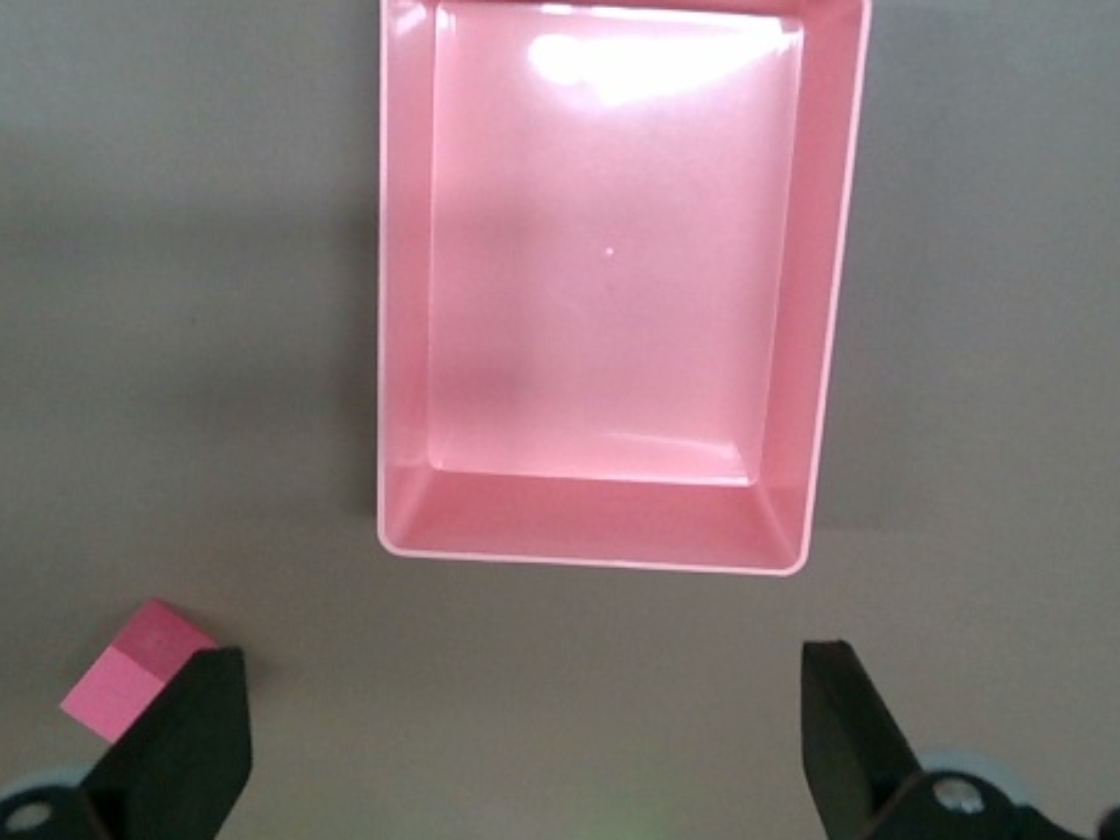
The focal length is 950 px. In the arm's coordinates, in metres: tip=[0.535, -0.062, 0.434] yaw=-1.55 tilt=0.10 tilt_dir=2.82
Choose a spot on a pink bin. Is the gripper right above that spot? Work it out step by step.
Pink bin: pixel (619, 264)
Spot straight below the gripper: (586, 261)
Error right in the picture ≈ 0.020 m
Error up in the picture ≈ -0.001 m
Picture right, in the arm's axes = (cos(yaw), sin(yaw)) = (cos(-1.55), sin(-1.55)) = (0.021, -1.000)
Picture up, in the arm's axes = (-sin(yaw), cos(yaw)) = (1.000, 0.021)
Move = error right · picture right + error up · picture up = 0.020 · (0.021, -1.000) + (-0.001) · (1.000, 0.021) = (-0.001, -0.020) m
Target = tip + move = (0.535, -0.062) + (-0.001, -0.020) = (0.534, -0.082) m
Length of the move = √((-0.001)² + (-0.020)²) = 0.02002 m
Lined up (within 0.02 m)? 0.02002 ≥ 0.02, so no
